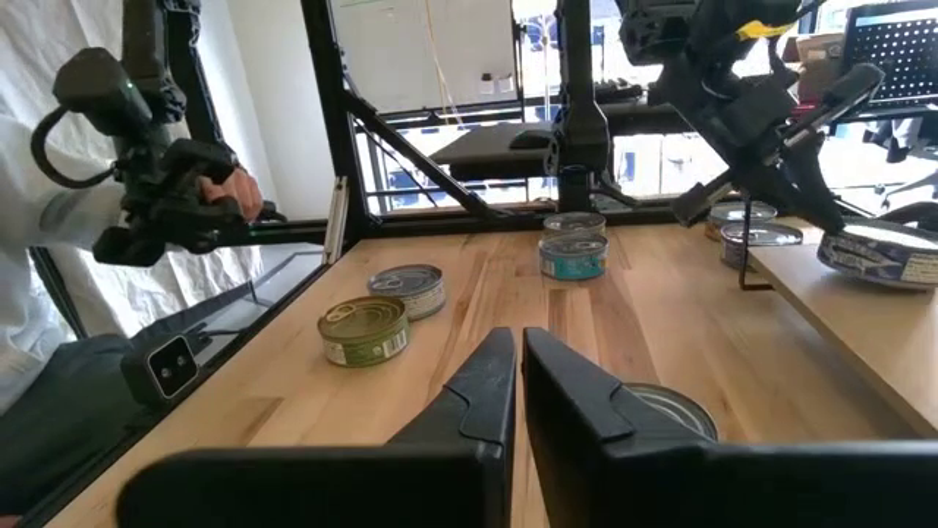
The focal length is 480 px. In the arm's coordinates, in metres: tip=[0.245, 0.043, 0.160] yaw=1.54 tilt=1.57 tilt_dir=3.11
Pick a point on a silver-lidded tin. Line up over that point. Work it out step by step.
Silver-lidded tin: pixel (408, 283)
Going straight down, the gripper lands: below the picture
Gap right in the picture ≈ -0.103 m
Gap up in the picture ≈ 0.390 m
Picture right, in the arm's axes = (cos(yaw), sin(yaw)) = (cos(1.54), sin(1.54)) = (0.031, 1.000)
Picture up, in the arm's axes = (-sin(yaw), cos(yaw)) = (-1.000, 0.031)
Move = gap right * picture right + gap up * picture up = -0.103 * (0.031, 1.000) + 0.390 * (-1.000, 0.031) = (-0.393, -0.091) m
New position = tip + move = (0.245, 0.043) + (-0.393, -0.091) = (-0.148, -0.048) m
Distance to move = sqrt((-0.393)^2 + (-0.091)^2) = 0.403 m
Lined up already (within 0.02 m)? 0.403 >= 0.02, so no
